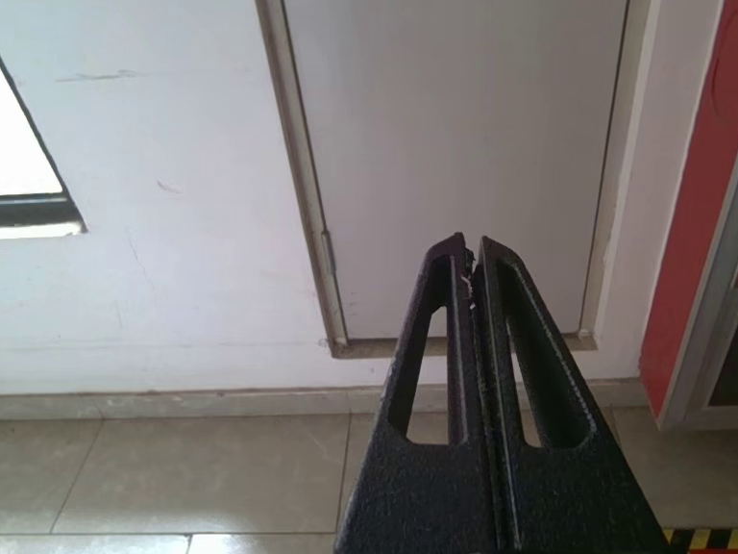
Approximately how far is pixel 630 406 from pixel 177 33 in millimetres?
1173

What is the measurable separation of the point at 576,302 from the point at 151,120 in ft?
2.84

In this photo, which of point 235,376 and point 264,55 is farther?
point 235,376

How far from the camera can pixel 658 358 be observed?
115.6 centimetres

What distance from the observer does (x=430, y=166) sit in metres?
1.09

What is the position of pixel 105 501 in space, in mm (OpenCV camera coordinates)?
(-568, 485, 1387)

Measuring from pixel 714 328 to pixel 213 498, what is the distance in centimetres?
104.4

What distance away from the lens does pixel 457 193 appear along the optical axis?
112.1cm

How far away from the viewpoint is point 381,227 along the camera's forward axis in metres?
1.19

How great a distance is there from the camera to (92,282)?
1.29m

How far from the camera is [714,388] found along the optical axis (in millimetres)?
1092

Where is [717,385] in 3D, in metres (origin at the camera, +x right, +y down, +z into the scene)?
(0.632, 0.196, 1.088)

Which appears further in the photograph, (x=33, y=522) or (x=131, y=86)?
(x=33, y=522)

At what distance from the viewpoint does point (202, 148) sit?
1.07m

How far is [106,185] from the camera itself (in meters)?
1.14

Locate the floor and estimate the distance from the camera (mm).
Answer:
(87, 480), 1429 mm

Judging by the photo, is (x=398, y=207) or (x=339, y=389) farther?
(x=339, y=389)

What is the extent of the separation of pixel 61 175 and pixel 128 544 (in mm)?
747
